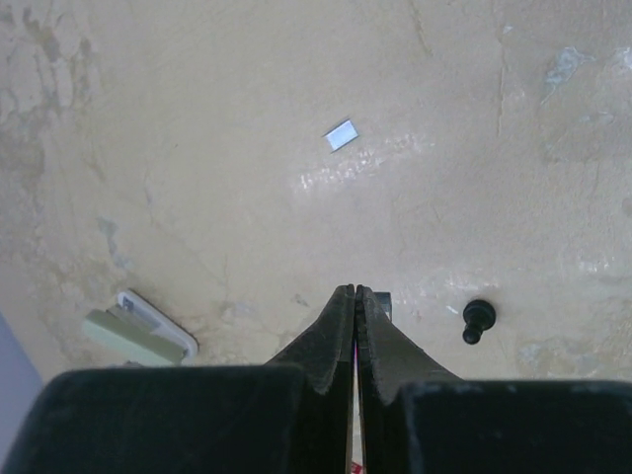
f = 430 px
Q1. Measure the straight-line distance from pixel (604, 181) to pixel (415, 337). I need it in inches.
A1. 6.4 inches.

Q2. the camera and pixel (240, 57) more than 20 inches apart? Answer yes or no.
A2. No.

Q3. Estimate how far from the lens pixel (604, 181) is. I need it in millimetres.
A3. 211 millimetres.

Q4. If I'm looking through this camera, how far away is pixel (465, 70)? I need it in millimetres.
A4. 228 millimetres.

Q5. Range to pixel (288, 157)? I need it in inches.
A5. 12.2 inches.

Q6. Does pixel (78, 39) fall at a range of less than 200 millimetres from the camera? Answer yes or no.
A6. No.

